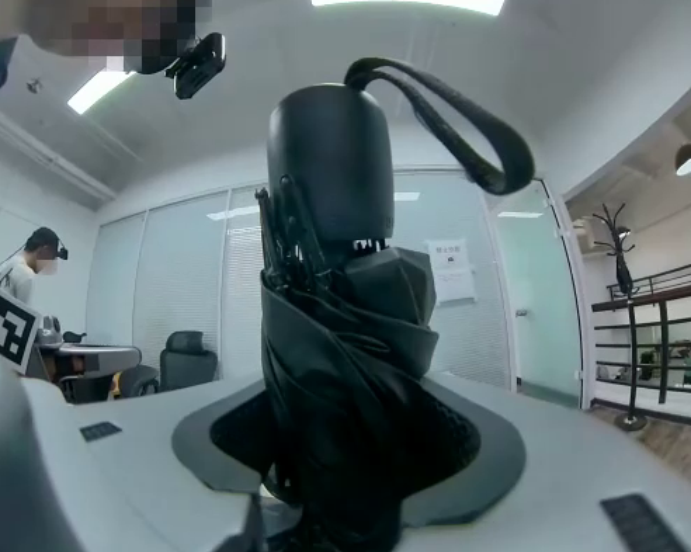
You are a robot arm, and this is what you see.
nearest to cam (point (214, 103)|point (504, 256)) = point (504, 256)
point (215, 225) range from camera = 1.6 m
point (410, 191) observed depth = 1.6 m
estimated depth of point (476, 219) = 1.5 m
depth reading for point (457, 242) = 1.5 m
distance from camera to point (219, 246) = 1.6 m
